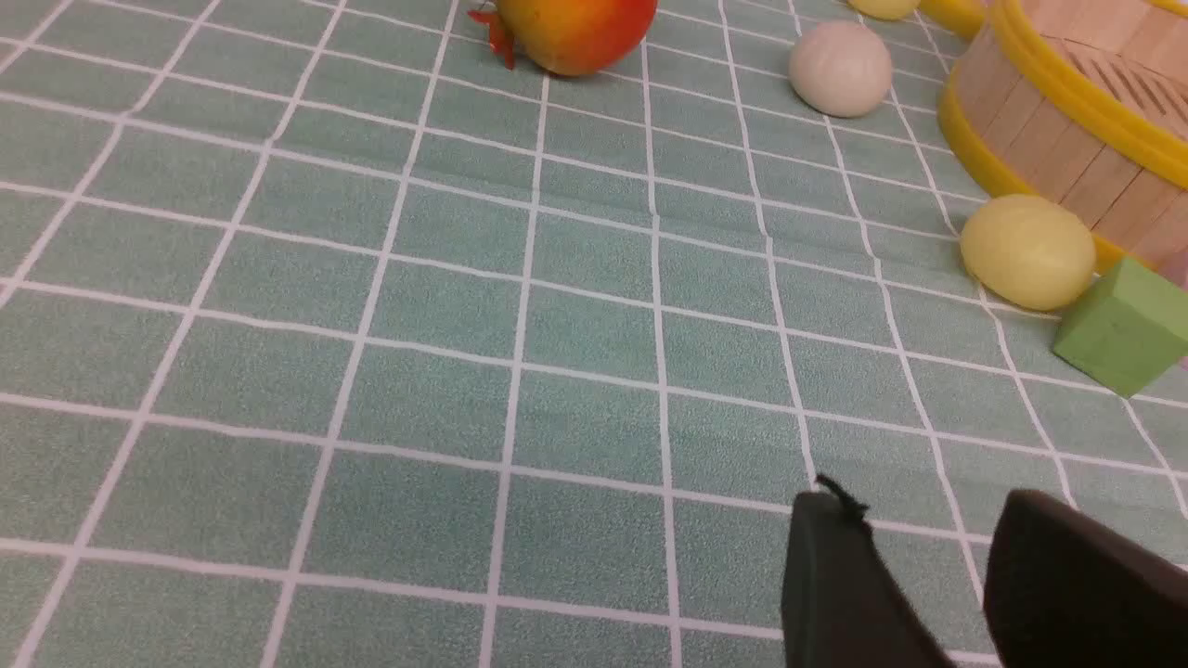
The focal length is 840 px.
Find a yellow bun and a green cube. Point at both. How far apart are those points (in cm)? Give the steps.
Yellow bun: pixel (1026, 250), depth ≈ 33.3 cm
Green cube: pixel (1128, 326), depth ≈ 31.1 cm
Gap across the image ≈ 4.0 cm
Depth gap = 33.3 − 31.1 = 2.2 cm
Straight-line distance = √(gap across the image² + depth gap²) = √(4.0² + 2.2²) = 4.6 cm
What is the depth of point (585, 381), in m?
0.260
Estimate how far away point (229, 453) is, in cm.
21.3
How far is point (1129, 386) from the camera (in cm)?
32.2
